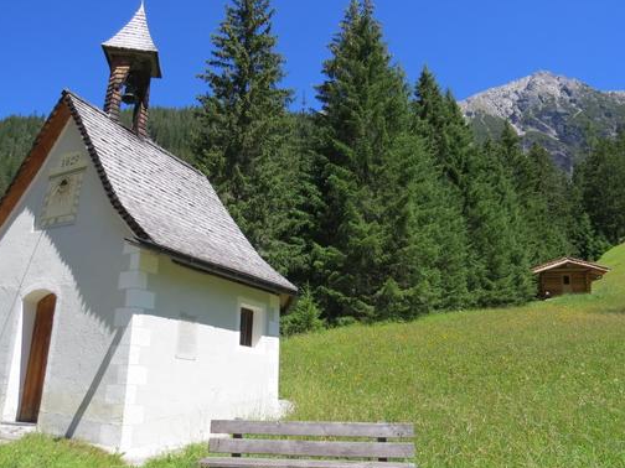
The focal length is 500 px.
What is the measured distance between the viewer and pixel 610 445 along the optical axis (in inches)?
287

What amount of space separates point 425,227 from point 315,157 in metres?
7.47

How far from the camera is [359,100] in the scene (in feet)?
93.4

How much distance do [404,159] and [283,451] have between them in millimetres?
23479

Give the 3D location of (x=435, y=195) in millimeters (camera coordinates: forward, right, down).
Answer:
(30626, 7577, -2407)

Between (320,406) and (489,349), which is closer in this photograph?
(320,406)

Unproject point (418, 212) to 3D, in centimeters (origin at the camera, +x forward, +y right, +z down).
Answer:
(2753, 585, -121)

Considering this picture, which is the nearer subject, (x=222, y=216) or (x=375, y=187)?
(x=222, y=216)

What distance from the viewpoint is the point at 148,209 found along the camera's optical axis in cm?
1023

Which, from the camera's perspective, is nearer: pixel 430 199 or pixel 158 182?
pixel 158 182

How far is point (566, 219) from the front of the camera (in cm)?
6375

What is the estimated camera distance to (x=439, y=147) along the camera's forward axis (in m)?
38.9

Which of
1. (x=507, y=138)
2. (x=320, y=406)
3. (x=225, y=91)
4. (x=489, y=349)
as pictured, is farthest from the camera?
(x=507, y=138)

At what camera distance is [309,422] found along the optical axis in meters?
6.65

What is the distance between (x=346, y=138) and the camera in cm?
2873

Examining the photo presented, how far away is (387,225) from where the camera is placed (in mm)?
26219

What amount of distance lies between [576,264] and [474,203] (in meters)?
11.2

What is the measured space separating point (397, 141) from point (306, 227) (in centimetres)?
703

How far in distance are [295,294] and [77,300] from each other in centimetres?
579

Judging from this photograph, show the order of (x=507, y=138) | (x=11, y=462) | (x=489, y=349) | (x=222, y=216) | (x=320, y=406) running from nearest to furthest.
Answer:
(x=11, y=462) < (x=320, y=406) < (x=222, y=216) < (x=489, y=349) < (x=507, y=138)

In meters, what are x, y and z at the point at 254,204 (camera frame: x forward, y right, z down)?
(24.53, -2.85, -1.44)

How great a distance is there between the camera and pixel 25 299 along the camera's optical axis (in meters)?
10.1

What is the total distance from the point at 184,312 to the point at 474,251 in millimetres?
27951
